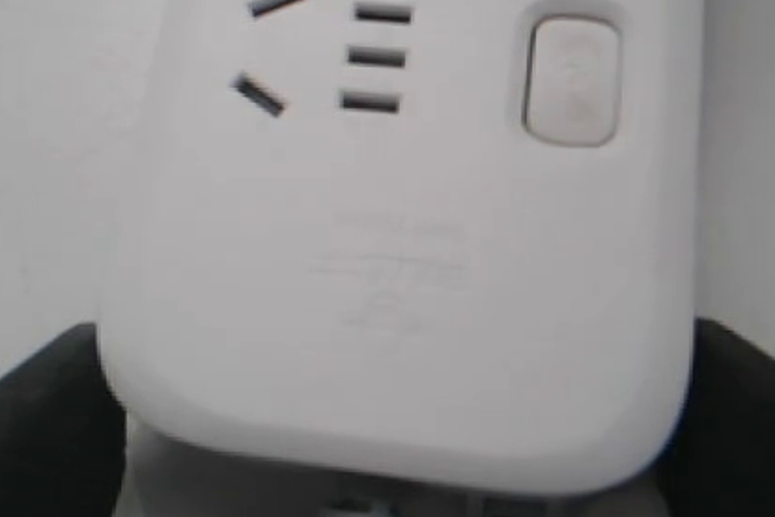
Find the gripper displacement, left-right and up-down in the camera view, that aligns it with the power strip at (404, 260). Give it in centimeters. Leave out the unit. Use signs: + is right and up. [+0.0, +2.9]
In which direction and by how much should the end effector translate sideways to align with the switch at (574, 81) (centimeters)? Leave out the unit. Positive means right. +2.0
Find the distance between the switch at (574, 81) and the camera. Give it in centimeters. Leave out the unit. 10.6
